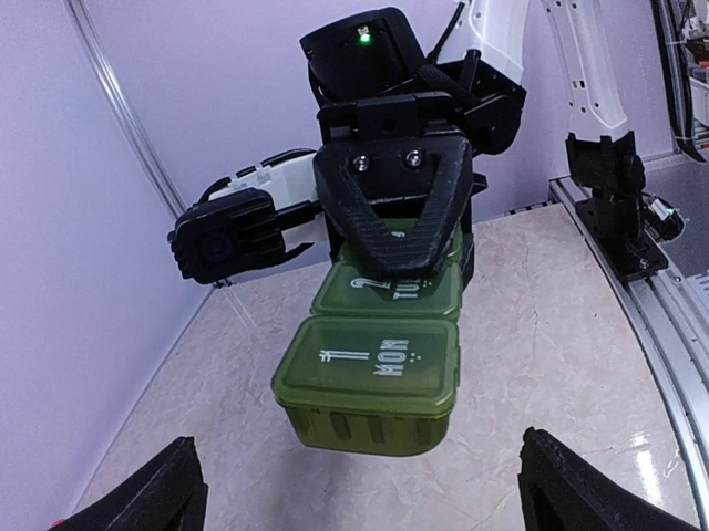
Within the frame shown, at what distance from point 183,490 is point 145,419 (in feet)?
1.789

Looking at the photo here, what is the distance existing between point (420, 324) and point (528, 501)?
0.058m

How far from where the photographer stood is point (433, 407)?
72mm

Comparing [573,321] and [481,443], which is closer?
[481,443]

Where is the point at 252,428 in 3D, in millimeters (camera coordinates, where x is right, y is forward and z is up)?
(-123, 427, -193)

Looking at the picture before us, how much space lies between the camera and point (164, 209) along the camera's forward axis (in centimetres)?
77.2

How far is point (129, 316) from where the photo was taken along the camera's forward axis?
2.056ft

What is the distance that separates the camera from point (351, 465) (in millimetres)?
339

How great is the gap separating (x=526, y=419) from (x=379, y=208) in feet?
0.853

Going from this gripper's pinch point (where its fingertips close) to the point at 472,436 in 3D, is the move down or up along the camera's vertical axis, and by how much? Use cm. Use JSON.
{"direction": "down", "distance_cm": 10.1}

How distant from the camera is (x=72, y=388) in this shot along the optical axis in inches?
18.84

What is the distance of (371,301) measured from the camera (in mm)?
102

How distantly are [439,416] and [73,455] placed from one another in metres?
0.635

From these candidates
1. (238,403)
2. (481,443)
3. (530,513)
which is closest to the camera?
(530,513)

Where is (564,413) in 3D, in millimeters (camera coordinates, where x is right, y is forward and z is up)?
(182, 292, -129)

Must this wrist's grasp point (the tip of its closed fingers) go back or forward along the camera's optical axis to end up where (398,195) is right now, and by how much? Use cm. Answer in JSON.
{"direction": "forward", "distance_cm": 5.9}

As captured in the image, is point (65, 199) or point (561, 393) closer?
point (561, 393)

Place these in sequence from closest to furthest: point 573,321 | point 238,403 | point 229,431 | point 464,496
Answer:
point 464,496
point 573,321
point 229,431
point 238,403

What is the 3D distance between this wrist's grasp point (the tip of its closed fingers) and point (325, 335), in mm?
35

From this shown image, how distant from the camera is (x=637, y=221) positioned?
15.59 inches

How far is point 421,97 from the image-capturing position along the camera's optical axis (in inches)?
6.36

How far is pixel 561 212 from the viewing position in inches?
21.62

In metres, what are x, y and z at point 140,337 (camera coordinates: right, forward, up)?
(-0.398, 0.641, -0.133)

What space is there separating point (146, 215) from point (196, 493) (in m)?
0.758

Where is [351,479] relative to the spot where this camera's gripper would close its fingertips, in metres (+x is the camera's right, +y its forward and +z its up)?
(-0.005, 0.231, -0.146)

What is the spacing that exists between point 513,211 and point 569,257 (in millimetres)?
238

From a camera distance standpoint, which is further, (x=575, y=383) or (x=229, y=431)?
(x=229, y=431)
